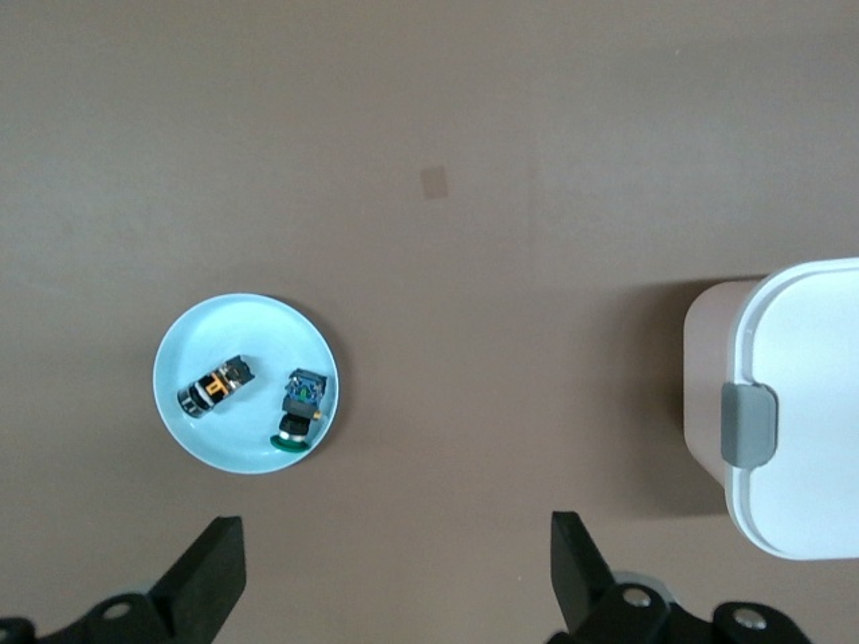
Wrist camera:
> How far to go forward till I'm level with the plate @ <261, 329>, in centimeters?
Looks like 36.6 centimeters.
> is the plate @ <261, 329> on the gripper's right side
No.
